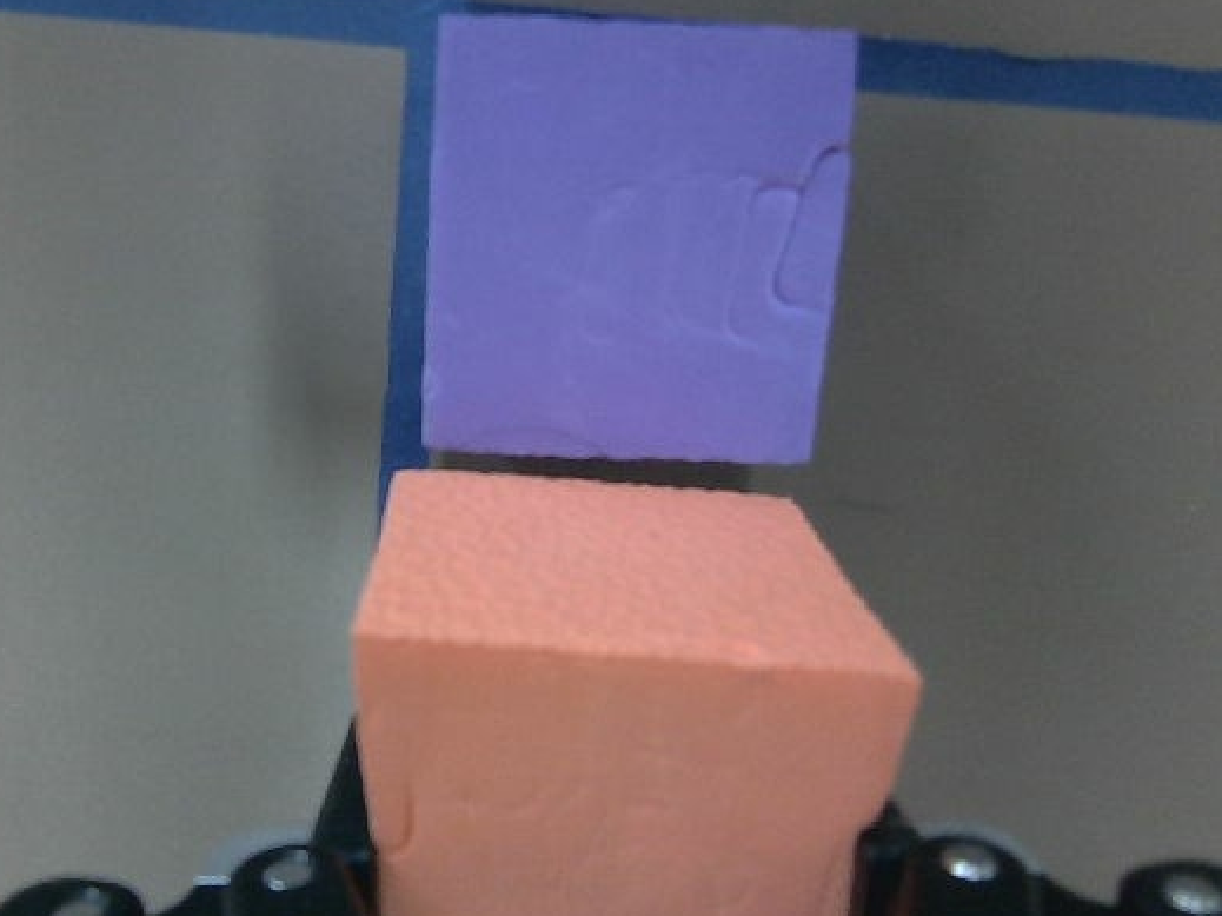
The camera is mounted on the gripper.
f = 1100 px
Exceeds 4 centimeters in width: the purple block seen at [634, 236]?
yep

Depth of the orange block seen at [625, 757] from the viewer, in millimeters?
117 millimeters

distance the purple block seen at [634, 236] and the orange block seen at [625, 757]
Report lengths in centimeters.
7.5 centimeters

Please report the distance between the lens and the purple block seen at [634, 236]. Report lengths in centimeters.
15.5 centimeters

